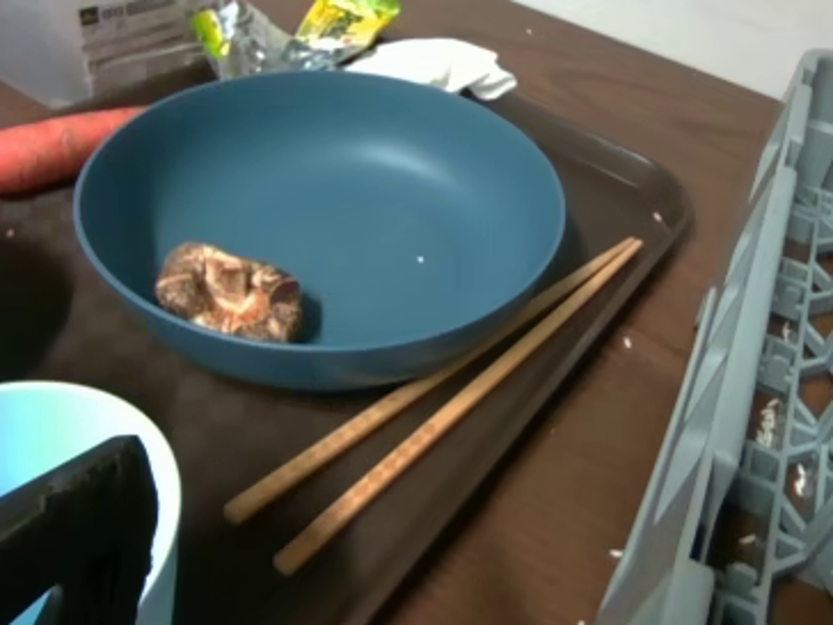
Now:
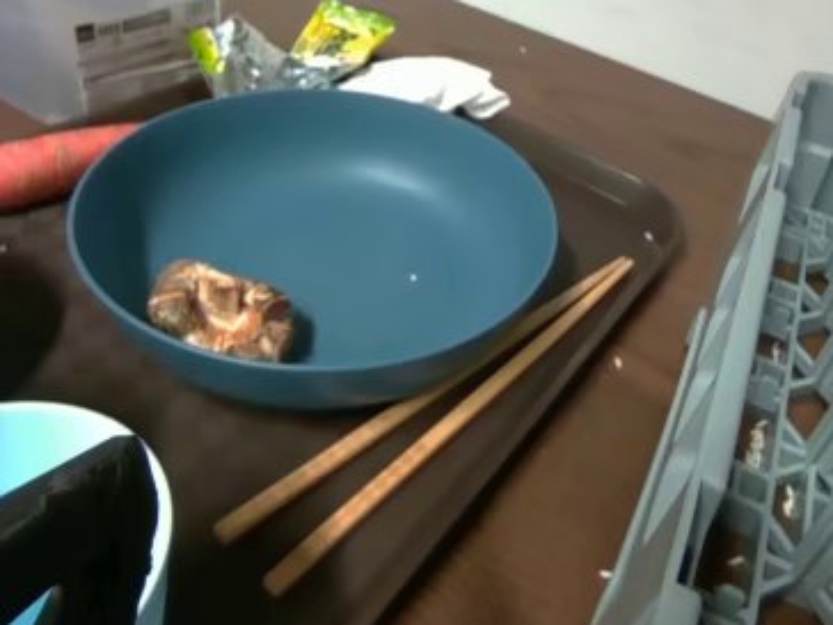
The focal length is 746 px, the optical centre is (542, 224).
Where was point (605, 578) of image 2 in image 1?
[616, 557]
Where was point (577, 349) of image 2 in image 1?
[586, 329]
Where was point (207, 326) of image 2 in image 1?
[214, 307]
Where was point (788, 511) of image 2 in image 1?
[800, 490]
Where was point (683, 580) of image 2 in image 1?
[695, 557]
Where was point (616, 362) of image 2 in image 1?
[626, 342]
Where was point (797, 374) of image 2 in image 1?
[808, 353]
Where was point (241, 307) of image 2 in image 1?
[248, 289]
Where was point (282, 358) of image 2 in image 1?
[290, 339]
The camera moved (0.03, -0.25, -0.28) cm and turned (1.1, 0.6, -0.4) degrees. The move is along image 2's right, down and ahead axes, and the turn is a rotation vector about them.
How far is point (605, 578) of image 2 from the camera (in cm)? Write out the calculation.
Match in image 1: (616, 557)
Lens distortion: small
Without the rotation = (616, 557) rotated by (-1.1, -0.6, 0.4) degrees = (606, 574)
Disparity in y = 574 - 578 = -4 px, too small to triangulate
Depth: about 26.2 cm
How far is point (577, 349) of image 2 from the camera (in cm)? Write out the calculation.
Match in image 1: (586, 329)
Lens distortion: small
Without the rotation = (586, 329) rotated by (-1.1, -0.6, 0.4) degrees = (577, 344)
Disparity in y = 344 - 349 = -5 px, too small to triangulate
Depth: about 34.8 cm
